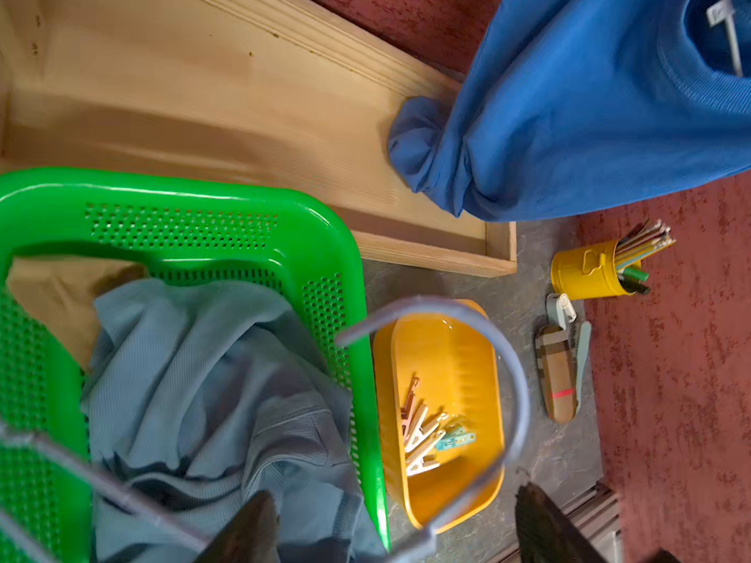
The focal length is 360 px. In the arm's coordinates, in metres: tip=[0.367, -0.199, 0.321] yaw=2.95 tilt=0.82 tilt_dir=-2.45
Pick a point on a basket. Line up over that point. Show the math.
Basket: pixel (198, 230)
Spot straight below the gripper: (238, 407)
Error right in the image ≈ -0.032 m
Error up in the image ≈ 0.135 m
Image right, in the arm's axes = (cos(yaw), sin(yaw)) = (cos(2.95), sin(2.95)) = (-0.982, 0.190)
Image up, in the arm's axes = (-sin(yaw), cos(yaw)) = (-0.190, -0.982)
Move = error right × image right + error up × image up = -0.032 × (-0.982, 0.190) + 0.135 × (-0.190, -0.982) = (0.006, -0.139) m
Goal = tip + move = (0.367, -0.199) + (0.006, -0.139) = (0.373, -0.338) m
Distance to move = √(0.006² + (-0.139)²) = 0.139 m
Lined up before the move (within 0.02 m)? 0.139 ≥ 0.02, so no
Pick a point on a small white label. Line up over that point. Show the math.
Small white label: pixel (719, 17)
Spot straight below the gripper: (238, 407)
Error right in the image ≈ 0.261 m
Error up in the image ≈ 0.260 m
Image right, in the arm's axes = (cos(yaw), sin(yaw)) = (cos(2.95), sin(2.95)) = (-0.982, 0.190)
Image up, in the arm's axes = (-sin(yaw), cos(yaw)) = (-0.190, -0.982)
Move = error right × image right + error up × image up = 0.261 × (-0.982, 0.190) + 0.260 × (-0.190, -0.982) = (-0.306, -0.206) m
Goal = tip + move = (0.367, -0.199) + (-0.306, -0.206) = (0.061, -0.405) m
Distance to move = √((-0.306)² + (-0.206)²) = 0.369 m
Lined up before the move (within 0.02 m)? 0.369 ≥ 0.02, so no
